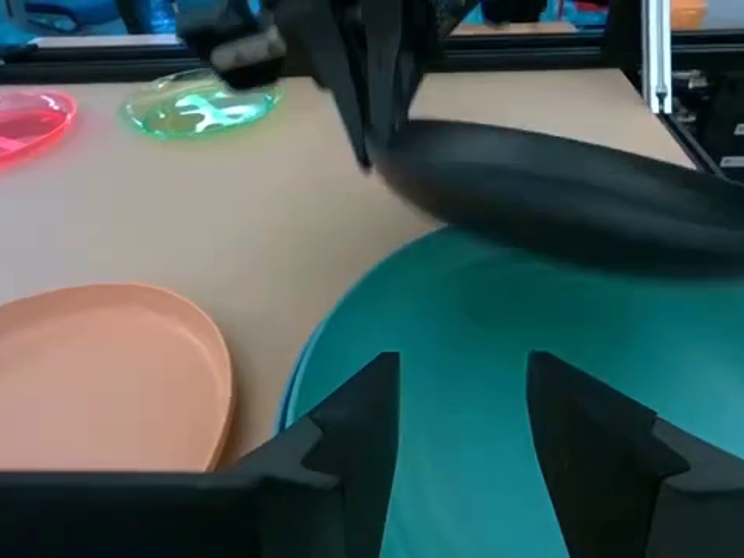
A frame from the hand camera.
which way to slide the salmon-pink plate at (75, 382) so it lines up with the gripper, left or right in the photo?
right
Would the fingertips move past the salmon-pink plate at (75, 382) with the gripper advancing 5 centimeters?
No
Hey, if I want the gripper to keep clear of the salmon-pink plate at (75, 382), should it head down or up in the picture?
up
